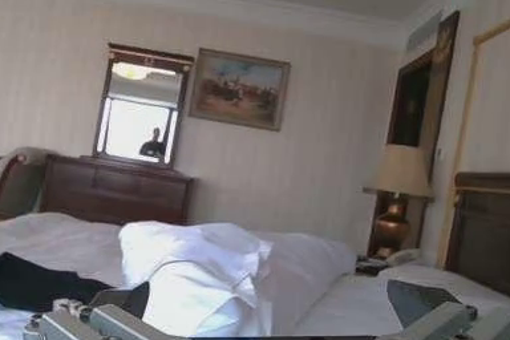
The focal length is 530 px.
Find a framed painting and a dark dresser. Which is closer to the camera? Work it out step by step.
Framed painting: at (241, 90), depth ≈ 446.2 cm
Dark dresser: at (96, 190), depth ≈ 399.2 cm
Comparison: 399.2 < 446.2
Answer: dark dresser
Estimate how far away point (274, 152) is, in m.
4.477
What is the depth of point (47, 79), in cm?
444.2
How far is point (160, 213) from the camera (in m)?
3.984
